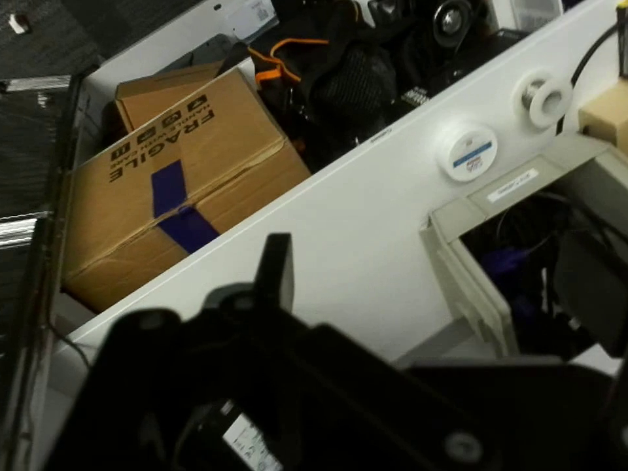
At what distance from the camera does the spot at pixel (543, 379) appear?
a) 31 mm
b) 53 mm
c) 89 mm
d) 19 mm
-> c
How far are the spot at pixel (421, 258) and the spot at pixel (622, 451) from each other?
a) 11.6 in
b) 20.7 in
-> b
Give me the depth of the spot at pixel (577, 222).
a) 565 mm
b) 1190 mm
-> a
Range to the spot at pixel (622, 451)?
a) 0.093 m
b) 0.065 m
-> b
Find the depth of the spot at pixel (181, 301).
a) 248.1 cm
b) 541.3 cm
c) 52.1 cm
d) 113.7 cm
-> c
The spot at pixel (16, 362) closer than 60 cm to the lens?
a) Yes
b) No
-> a
